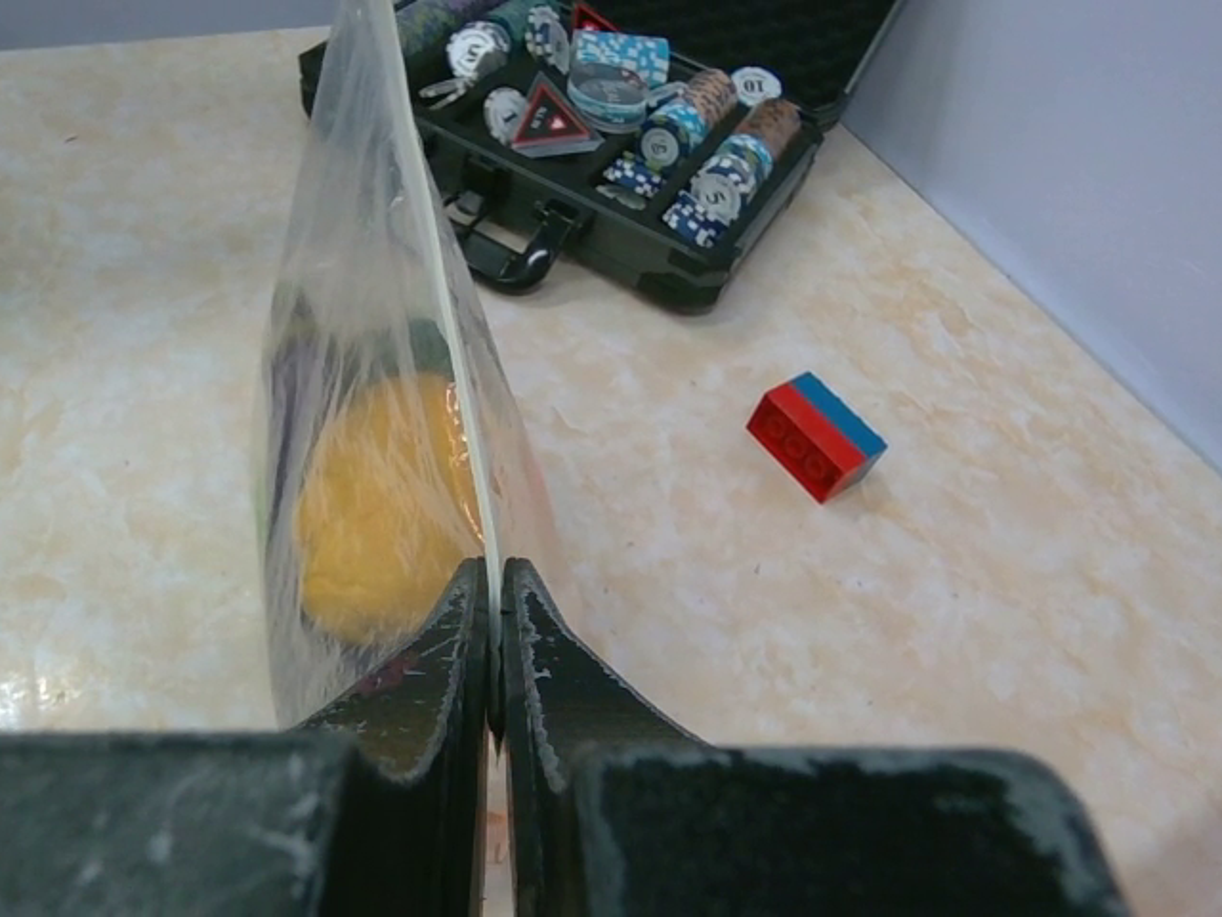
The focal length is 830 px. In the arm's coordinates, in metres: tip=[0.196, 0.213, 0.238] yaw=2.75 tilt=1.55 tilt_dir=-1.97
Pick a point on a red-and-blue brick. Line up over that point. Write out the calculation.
Red-and-blue brick: pixel (810, 430)
Where the gripper would land: (412, 874)
Offset right in the picture ≈ 0.198 m
Offset up in the picture ≈ 0.222 m
Picture right, in the arm's axes = (cos(yaw), sin(yaw)) = (cos(2.75), sin(2.75)) = (-0.924, 0.382)
Picture up, in the arm's axes = (-sin(yaw), cos(yaw)) = (-0.382, -0.924)
Move = offset right × picture right + offset up × picture up = 0.198 × (-0.924, 0.382) + 0.222 × (-0.382, -0.924) = (-0.268, -0.129) m
Goal = tip + move = (0.196, 0.213) + (-0.268, -0.129) = (-0.072, 0.084) m
Length of the move = √((-0.268)² + (-0.129)²) = 0.297 m
Lined up before the move (within 0.02 m)? 0.297 ≥ 0.02, so no
